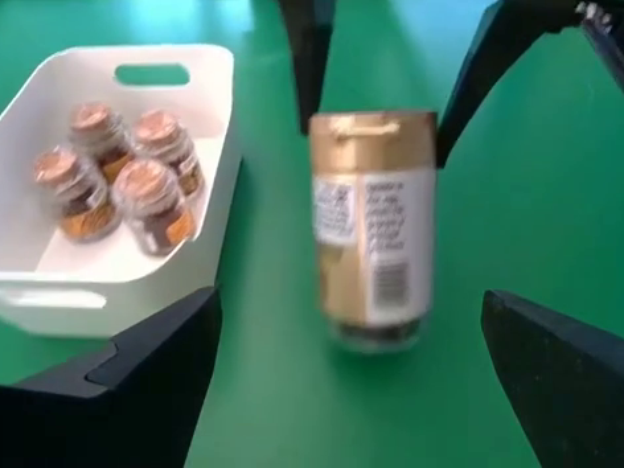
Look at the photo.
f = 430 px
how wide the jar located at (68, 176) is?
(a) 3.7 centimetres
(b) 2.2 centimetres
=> a
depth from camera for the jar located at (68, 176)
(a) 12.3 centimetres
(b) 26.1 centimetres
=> b
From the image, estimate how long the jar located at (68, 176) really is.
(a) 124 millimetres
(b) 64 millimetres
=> b
